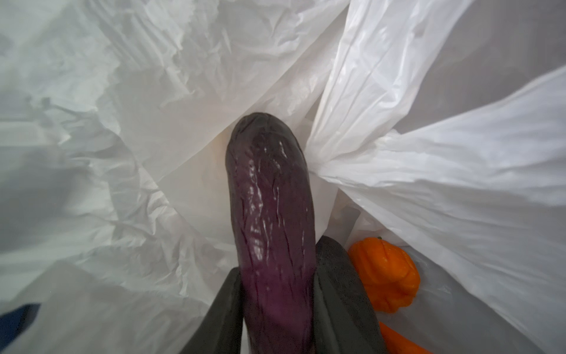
To bring the orange pumpkin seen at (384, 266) toward the dark purple eggplant, should the gripper drag it rightward in the image? -> no
If this photo were printed as a transparency, would the orange pumpkin appear on the left or right when viewed face-down? -> left
If the two objects were actually the same size, which would look bigger in the image, the orange pumpkin or the dark purple eggplant? -> the dark purple eggplant
A list sorted from nearest to farthest from the camera puts the orange pumpkin before the dark purple eggplant. Is that order correct or wrong? -> wrong
